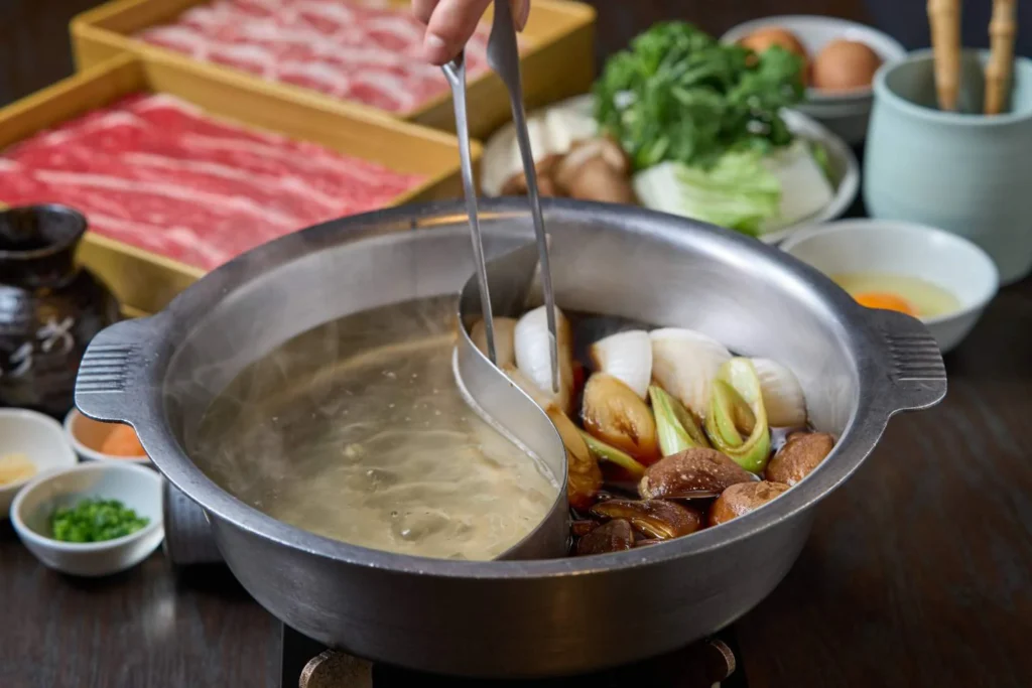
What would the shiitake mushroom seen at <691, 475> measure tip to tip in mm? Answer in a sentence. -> Based on the photo, the length of the shiitake mushroom seen at <691, 475> is estimated at 47 mm.
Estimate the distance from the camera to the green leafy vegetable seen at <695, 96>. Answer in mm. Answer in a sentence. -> The camera sees the green leafy vegetable seen at <695, 96> at a depth of 992 mm.
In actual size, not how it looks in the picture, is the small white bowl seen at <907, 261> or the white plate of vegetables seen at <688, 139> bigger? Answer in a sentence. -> Of the small white bowl seen at <907, 261> and the white plate of vegetables seen at <688, 139>, the one you would call bigger is the white plate of vegetables.
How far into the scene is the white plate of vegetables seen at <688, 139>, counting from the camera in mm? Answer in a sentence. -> The distance between the lens and the white plate of vegetables seen at <688, 139> is 990 mm.
